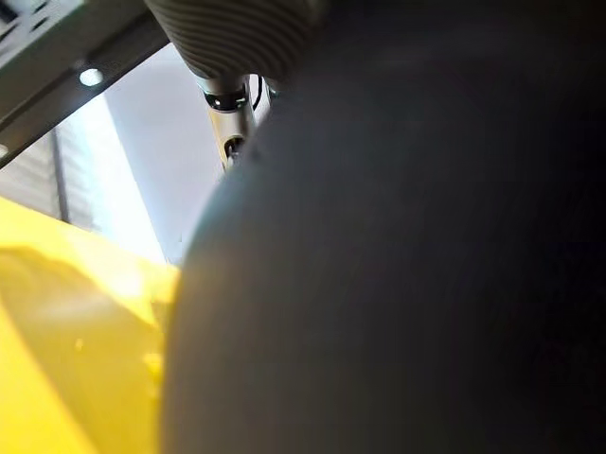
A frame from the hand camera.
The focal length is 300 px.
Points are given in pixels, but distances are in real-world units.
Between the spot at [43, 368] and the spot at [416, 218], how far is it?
approx. 142 millimetres

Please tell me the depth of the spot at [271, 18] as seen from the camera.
approx. 67 millimetres

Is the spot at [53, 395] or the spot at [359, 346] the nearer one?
the spot at [359, 346]

